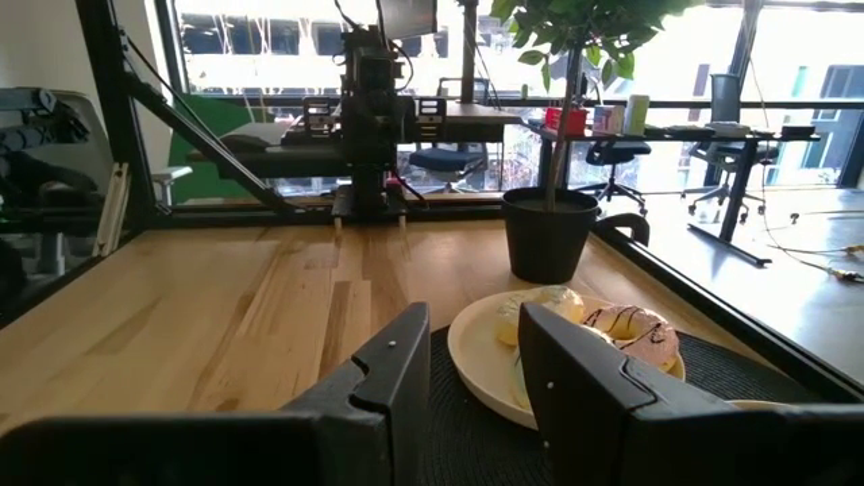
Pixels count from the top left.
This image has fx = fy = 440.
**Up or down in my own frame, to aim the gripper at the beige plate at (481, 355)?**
down

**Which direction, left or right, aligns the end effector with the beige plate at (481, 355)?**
right

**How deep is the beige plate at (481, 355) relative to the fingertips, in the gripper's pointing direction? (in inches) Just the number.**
9.2

